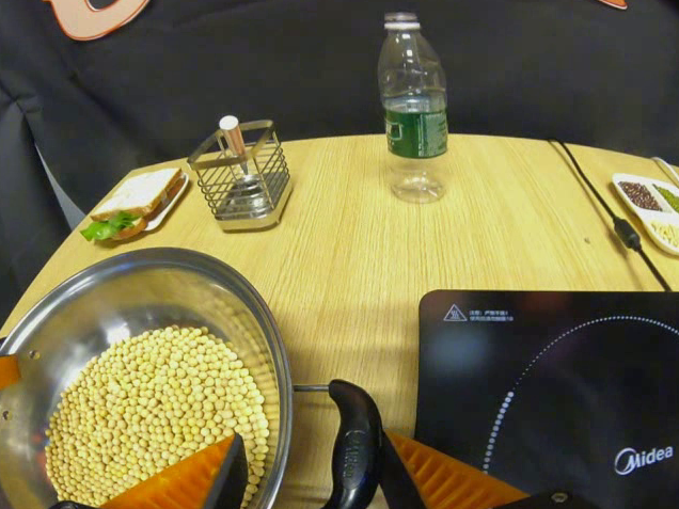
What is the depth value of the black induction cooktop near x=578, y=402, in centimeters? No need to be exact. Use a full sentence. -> The distance from the camera to the black induction cooktop near x=578, y=402 comes out to 14 cm.
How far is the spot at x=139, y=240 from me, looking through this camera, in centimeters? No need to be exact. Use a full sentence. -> Looking through the camera, the spot at x=139, y=240 is about 40 cm away.
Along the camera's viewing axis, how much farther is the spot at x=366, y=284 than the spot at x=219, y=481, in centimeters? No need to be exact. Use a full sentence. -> The distance from the camera to the spot at x=366, y=284 minus the distance to the spot at x=219, y=481 comes out to 19 cm.
